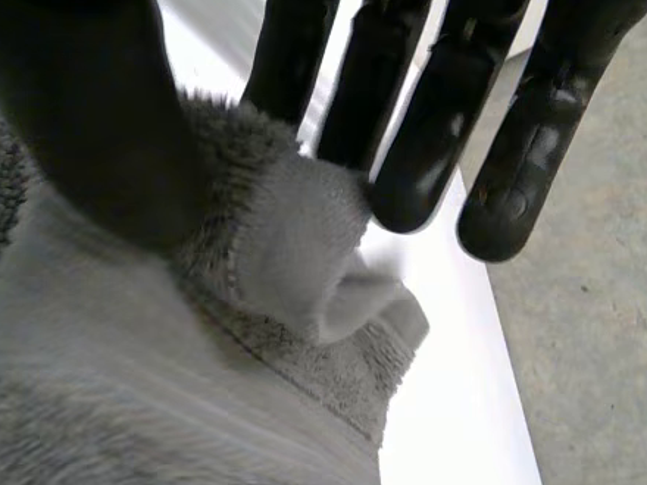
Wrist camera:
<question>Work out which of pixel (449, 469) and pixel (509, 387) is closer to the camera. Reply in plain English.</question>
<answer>Closer: pixel (449, 469)</answer>
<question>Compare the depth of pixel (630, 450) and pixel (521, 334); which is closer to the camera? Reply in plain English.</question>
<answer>It's pixel (630, 450).</answer>
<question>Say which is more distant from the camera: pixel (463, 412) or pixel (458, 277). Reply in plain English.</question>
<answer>Pixel (458, 277) sits farther back.</answer>
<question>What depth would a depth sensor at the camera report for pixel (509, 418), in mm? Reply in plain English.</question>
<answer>Estimated at 578 millimetres.</answer>
